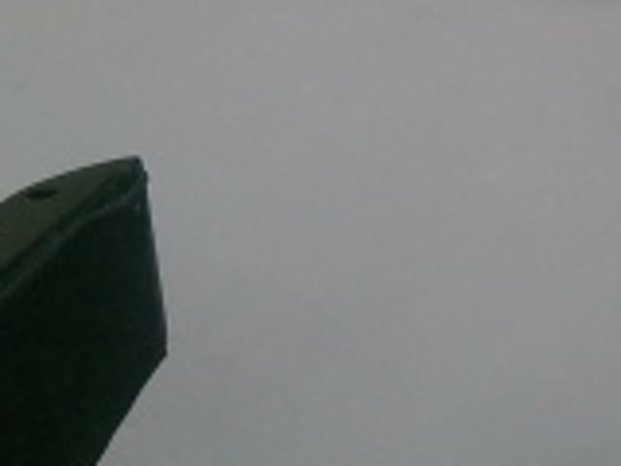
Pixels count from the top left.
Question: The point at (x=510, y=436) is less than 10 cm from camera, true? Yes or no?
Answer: No.

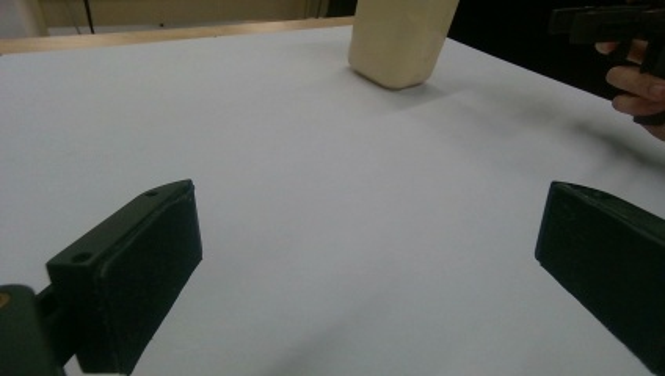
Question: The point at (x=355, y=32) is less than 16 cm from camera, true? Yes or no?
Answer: No.

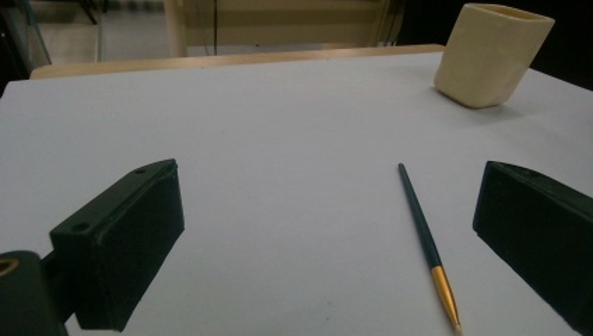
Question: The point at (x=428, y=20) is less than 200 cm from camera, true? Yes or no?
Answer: Yes.

